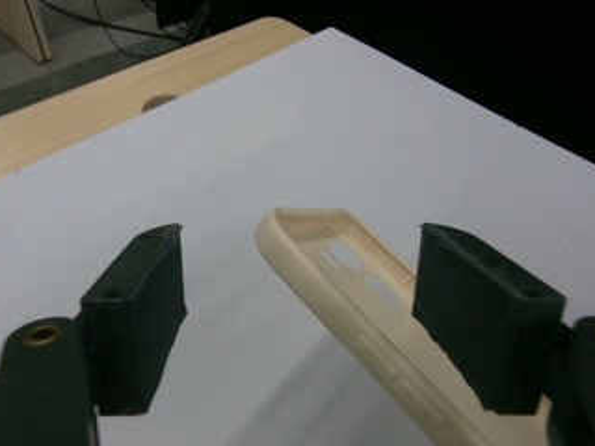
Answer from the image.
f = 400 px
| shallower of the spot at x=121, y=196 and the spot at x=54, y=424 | The spot at x=54, y=424 |
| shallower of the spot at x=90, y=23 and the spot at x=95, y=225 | The spot at x=95, y=225 |
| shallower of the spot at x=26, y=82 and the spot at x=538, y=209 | The spot at x=538, y=209 |
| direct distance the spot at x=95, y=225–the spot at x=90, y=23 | 1764 millimetres |
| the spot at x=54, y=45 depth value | 1491 millimetres |
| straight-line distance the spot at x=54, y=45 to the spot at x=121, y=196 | 1603 millimetres |
